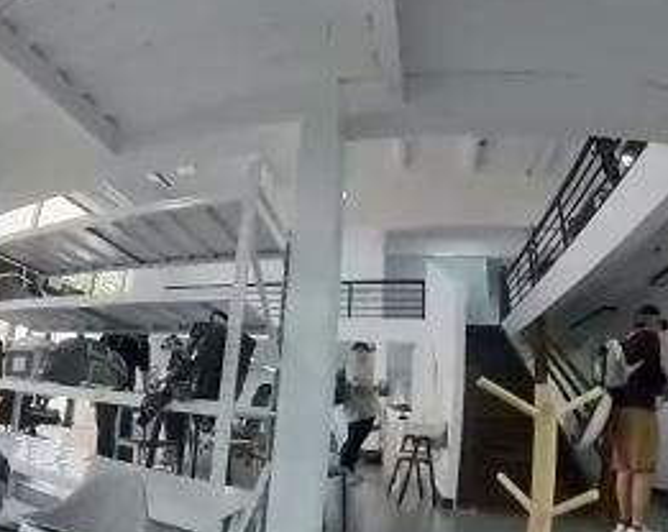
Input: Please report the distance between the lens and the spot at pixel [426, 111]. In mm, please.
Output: 2284 millimeters.
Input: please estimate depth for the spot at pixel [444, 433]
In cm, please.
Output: 344.1 centimeters.
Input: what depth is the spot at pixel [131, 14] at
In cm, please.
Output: 182.0 centimeters.
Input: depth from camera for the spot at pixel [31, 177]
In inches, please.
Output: 112.5 inches.
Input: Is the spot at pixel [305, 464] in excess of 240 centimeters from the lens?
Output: No.
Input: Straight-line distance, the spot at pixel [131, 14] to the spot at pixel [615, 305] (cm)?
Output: 608.8 centimeters.
